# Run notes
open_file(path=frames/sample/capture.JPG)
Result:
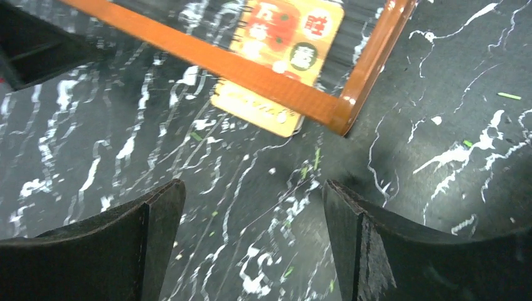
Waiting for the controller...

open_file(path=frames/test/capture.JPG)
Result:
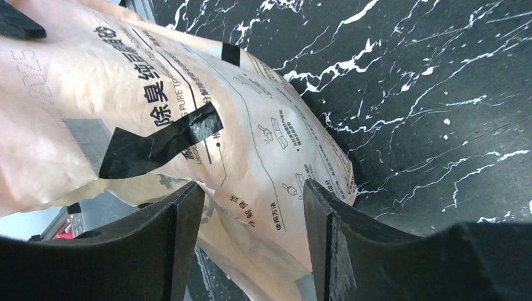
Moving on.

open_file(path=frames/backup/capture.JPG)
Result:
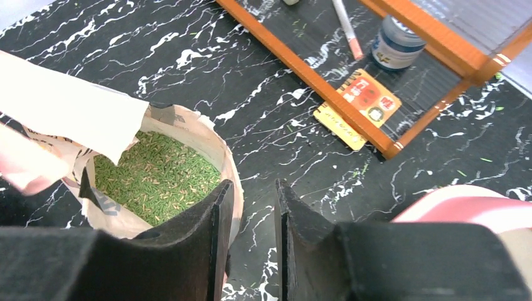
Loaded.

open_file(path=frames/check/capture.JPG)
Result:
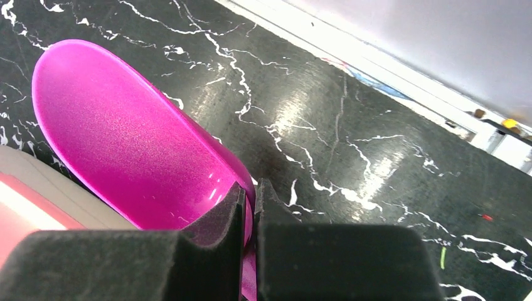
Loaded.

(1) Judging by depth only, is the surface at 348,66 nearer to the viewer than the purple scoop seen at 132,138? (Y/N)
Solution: N
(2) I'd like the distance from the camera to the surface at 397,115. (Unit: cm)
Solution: 21.3 cm
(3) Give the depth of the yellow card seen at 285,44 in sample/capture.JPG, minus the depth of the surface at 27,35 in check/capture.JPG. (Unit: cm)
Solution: -6.2 cm
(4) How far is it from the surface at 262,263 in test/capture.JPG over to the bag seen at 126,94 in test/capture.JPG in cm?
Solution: 11.9 cm
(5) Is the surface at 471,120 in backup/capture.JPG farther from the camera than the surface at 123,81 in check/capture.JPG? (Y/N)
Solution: Y
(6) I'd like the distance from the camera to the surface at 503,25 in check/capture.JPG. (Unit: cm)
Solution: 15.6 cm
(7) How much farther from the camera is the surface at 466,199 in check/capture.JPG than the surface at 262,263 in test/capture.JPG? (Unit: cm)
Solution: 4.5 cm
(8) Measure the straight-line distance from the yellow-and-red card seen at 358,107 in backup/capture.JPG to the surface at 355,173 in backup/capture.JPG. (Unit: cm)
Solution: 9.5 cm
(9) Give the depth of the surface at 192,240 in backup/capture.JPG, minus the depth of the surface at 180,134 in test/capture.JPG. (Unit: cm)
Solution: -7.0 cm
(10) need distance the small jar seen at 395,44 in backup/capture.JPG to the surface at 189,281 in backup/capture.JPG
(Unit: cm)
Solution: 37.6 cm
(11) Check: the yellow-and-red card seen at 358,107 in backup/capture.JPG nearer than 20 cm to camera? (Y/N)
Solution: N
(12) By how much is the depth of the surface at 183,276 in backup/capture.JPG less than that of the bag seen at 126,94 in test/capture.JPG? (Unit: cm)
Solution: 6.5 cm
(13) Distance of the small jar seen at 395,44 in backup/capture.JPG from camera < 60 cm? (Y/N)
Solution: Y
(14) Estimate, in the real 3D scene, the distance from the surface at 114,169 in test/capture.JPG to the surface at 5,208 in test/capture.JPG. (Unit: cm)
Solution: 3.8 cm
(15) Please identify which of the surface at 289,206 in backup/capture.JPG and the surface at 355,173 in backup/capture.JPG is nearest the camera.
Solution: the surface at 289,206 in backup/capture.JPG
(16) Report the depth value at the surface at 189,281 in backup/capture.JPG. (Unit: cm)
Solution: 7.4 cm
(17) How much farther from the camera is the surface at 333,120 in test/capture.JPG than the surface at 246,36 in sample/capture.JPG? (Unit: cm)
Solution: 6.8 cm
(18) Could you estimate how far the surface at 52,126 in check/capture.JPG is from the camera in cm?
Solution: 11.4 cm
